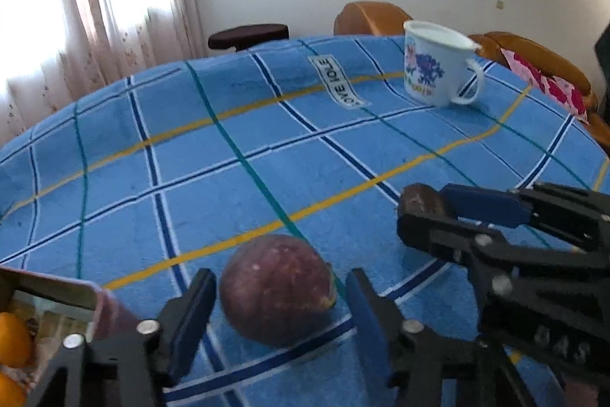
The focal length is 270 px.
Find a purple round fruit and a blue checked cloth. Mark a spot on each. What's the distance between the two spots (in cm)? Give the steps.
Purple round fruit: at (277, 290), depth ≈ 9.9 cm
Blue checked cloth: at (200, 177), depth ≈ 21.3 cm
Offset across the image ≈ 8.5 cm
Depth offset = 21.3 - 9.9 = 11.4 cm
Straight-line distance = √(offset across the image² + depth offset²) = √(8.5² + 11.4²) = 14.2 cm
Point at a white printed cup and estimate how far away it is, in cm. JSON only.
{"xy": [438, 64], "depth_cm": 24.3}
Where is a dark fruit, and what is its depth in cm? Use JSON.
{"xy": [420, 201], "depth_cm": 12.4}
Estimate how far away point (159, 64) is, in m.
1.562
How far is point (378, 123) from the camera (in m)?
0.254
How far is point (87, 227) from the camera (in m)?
0.184
